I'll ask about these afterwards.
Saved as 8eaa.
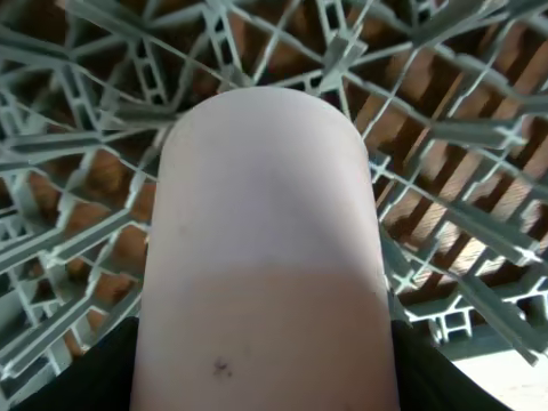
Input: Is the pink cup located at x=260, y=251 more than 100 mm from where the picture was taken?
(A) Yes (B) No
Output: B
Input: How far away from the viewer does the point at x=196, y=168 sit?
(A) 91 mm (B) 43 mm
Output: A
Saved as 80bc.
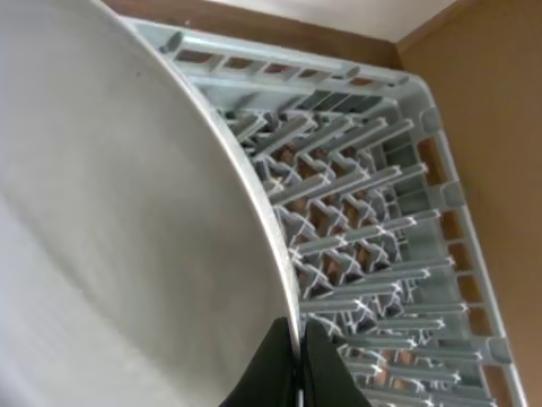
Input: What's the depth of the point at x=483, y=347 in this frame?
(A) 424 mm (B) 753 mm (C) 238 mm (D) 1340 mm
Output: A
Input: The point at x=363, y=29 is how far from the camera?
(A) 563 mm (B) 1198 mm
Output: A
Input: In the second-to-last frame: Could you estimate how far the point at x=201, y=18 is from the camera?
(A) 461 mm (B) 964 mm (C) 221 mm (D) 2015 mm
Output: C
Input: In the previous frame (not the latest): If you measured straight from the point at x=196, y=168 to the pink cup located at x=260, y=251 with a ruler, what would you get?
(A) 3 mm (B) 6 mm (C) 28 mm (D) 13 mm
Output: C
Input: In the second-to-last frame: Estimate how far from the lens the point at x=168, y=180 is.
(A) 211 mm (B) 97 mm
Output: B
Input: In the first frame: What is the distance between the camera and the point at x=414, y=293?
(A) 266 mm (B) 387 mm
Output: A
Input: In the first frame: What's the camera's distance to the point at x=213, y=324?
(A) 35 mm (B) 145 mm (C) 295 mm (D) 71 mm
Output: D
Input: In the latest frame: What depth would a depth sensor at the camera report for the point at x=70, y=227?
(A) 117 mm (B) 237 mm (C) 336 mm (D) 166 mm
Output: A
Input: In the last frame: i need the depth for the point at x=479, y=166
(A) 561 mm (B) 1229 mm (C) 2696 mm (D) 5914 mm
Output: A
